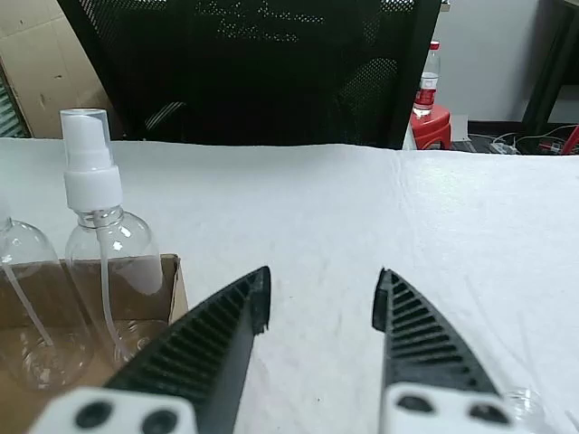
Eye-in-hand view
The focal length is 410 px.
What is the distance between the camera and point (537, 51)?
A: 101 cm
B: 179 cm
B

How far is point (380, 164) beyond point (101, 205) as seen from the camera?
A: 11 cm
B: 24 cm
C: 5 cm
B

the camera and point (564, 213) less than 70 cm apart?
A: Yes
B: No
A

In terms of distance from the camera, does point (147, 419) exceed point (207, 160)?
A: Yes
B: No
B

What's the z-distance of point (13, 58) from the camera?
A: 133 cm
B: 95 cm
B

What's the as-the-crow-flies distance from point (13, 58) to point (147, 419)?
A: 233 cm
B: 117 cm
B

What is the Euclidean distance between point (101, 205) and point (537, 51)?
A: 346 cm
B: 210 cm
B

